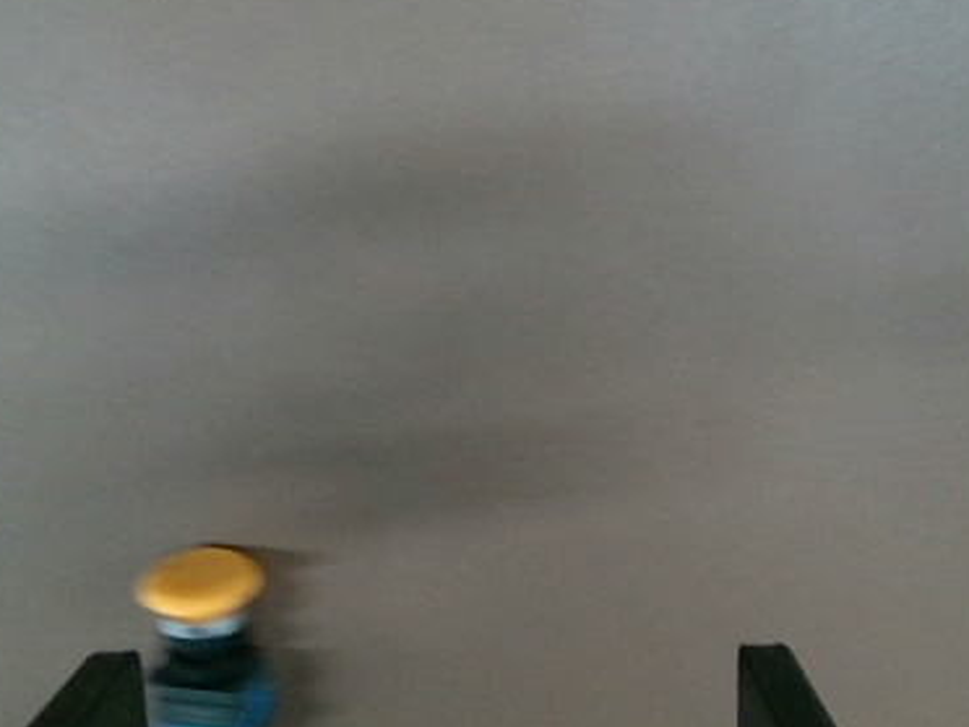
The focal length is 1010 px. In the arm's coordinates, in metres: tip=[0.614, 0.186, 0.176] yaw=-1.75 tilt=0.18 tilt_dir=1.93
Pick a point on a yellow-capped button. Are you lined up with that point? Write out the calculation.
Yellow-capped button: at (204, 582)
Where the gripper would land: (554, 365)
Gap right in the picture ≈ -0.120 m
Gap up in the picture ≈ -0.074 m
Picture right, in the arm's axes = (cos(yaw), sin(yaw)) = (cos(-1.75), sin(-1.75)) = (-0.178, -0.984)
Picture up, in the arm's axes = (-sin(yaw), cos(yaw)) = (0.984, -0.178)
Move = gap right × picture right + gap up × picture up = -0.120 × (-0.178, -0.984) + (-0.074) × (0.984, -0.178) = (-0.051, 0.131) m
Goal = tip + move = (0.614, 0.186) + (-0.051, 0.131) = (0.563, 0.317) m
Length of the move = √((-0.051)² + 0.131²) = 0.141 m
Lined up (within 0.02 m)? 0.141 ≥ 0.02, so no
